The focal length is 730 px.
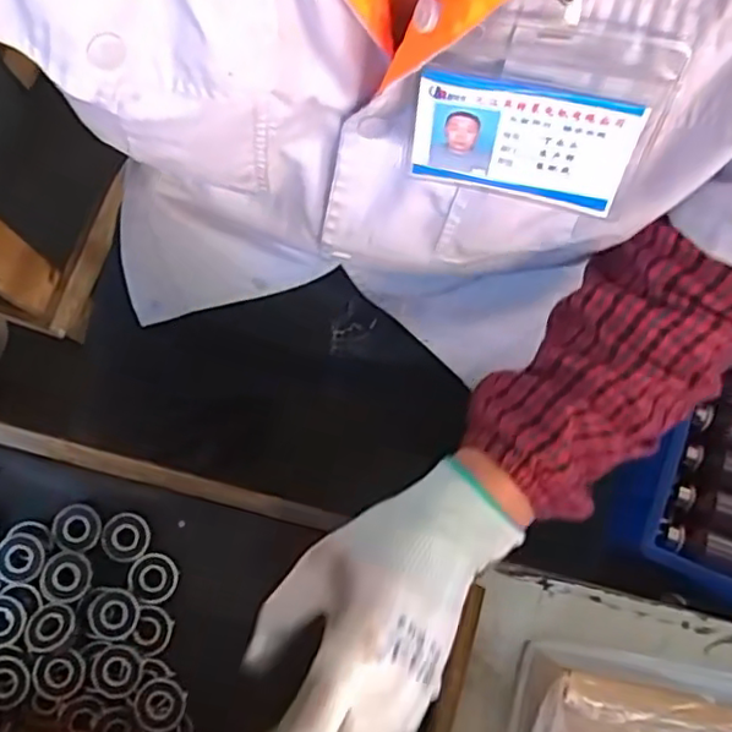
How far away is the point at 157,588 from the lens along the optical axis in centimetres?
47.1

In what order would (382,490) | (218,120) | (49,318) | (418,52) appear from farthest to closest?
(49,318)
(382,490)
(218,120)
(418,52)

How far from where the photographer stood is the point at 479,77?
0.907 ft

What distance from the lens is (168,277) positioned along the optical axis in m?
0.575

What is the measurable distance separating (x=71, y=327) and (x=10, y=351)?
0.654ft

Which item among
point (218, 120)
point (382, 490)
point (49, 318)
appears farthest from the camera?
point (49, 318)

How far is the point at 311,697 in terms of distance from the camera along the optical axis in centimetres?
34.6

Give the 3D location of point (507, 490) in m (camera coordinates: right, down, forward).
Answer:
(0.078, 0.068, 0.402)

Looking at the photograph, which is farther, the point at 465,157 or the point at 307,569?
the point at 307,569

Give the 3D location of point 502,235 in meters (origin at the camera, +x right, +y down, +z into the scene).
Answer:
(0.071, -0.068, 0.383)

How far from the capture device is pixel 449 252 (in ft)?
1.321

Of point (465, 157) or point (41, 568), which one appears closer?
point (465, 157)

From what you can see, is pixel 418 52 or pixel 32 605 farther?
pixel 32 605

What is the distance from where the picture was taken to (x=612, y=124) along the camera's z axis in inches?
10.85

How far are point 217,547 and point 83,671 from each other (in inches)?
4.90

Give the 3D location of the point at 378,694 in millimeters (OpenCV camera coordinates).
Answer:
(6, 158, 351)

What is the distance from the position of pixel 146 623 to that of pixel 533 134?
375mm

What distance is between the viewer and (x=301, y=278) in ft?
1.744

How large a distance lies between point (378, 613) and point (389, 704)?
4.4 centimetres

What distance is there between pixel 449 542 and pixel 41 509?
28.1cm

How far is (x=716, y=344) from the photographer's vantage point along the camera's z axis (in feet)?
1.198

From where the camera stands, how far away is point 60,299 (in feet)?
3.630

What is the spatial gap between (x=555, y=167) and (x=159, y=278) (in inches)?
14.51
